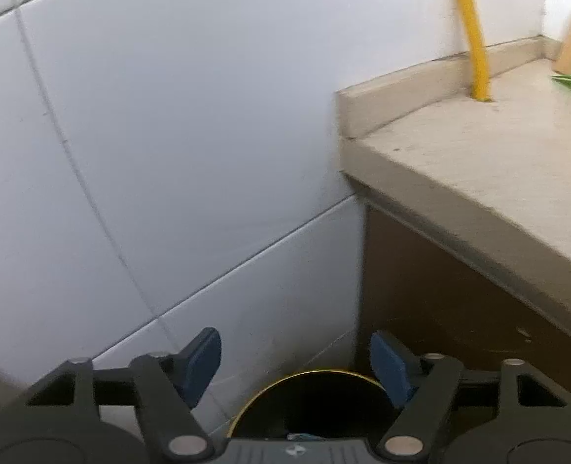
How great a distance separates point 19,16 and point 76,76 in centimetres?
4.9

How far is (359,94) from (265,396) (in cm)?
34.7

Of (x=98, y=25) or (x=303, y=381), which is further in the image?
(x=303, y=381)

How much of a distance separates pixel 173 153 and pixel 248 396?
33.3 cm

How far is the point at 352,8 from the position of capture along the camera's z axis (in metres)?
0.244

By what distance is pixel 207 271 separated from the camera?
0.945 ft

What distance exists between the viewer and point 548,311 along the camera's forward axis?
22.1cm

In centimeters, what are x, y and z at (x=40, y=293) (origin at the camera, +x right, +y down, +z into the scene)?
(-16.0, 3.8, 19.8)

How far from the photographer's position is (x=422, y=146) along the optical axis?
0.280m

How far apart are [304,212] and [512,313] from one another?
7.98 inches

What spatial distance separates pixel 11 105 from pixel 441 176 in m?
0.275

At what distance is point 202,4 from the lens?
17.9 cm

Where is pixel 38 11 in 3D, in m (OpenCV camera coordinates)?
(-0.121, -0.110, 0.125)

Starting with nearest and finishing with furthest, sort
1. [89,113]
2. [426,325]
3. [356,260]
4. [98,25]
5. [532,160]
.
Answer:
[98,25] → [89,113] → [532,160] → [426,325] → [356,260]

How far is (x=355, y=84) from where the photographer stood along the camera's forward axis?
11.31 inches

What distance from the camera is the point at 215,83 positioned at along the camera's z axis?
0.699 ft

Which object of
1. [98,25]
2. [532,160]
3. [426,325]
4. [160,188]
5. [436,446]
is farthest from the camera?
[426,325]

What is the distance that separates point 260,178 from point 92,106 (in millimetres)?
138

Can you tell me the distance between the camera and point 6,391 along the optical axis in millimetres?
202

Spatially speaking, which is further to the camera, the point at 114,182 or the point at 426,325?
the point at 426,325

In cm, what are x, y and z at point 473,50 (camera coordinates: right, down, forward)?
(19.7, -19.7, 32.0)

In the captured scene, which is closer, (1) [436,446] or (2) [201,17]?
(1) [436,446]

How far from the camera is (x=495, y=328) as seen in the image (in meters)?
0.281
